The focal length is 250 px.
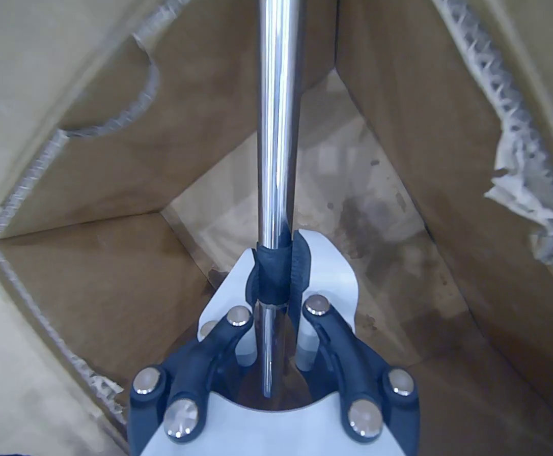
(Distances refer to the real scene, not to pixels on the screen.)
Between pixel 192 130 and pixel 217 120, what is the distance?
0.02 m

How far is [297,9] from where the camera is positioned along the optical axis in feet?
0.24

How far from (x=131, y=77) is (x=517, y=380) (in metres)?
0.31

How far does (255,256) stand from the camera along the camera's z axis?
11.8 centimetres

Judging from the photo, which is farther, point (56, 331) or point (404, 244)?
point (404, 244)

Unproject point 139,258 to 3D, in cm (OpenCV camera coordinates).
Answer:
(-12.2, 2.9, 21.9)

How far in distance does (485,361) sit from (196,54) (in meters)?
0.31

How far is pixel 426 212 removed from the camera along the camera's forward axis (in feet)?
0.65

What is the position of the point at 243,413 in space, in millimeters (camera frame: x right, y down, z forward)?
(-8, 45, 56)

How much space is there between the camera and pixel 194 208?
0.865 feet

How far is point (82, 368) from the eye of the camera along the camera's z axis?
138 millimetres

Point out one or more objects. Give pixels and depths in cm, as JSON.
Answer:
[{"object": "corrugated cardboard box", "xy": [93, 260], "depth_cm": 18.2}]

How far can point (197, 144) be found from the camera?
19.0 cm

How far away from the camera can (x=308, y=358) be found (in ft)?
0.28

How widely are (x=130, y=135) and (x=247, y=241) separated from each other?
0.481 feet

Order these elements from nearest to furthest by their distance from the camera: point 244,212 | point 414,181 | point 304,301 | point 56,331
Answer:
1. point 304,301
2. point 56,331
3. point 414,181
4. point 244,212

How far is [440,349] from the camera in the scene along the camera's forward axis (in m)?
0.23

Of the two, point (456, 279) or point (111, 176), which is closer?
point (111, 176)
